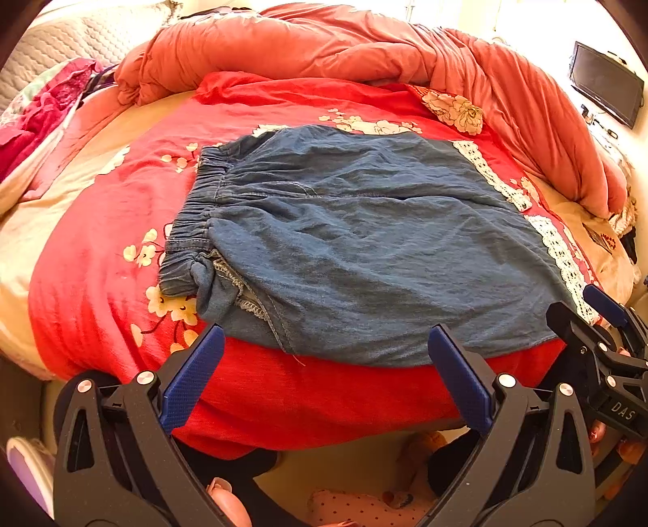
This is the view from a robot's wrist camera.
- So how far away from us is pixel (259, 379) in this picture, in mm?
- 146 millimeters
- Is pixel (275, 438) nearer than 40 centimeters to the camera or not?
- yes
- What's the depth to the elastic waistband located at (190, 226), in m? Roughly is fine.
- 0.18 meters
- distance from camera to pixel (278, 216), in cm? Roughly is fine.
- 22 centimeters
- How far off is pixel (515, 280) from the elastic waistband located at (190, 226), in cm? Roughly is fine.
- 31 centimeters
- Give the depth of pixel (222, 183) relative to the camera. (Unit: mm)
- 232 millimeters
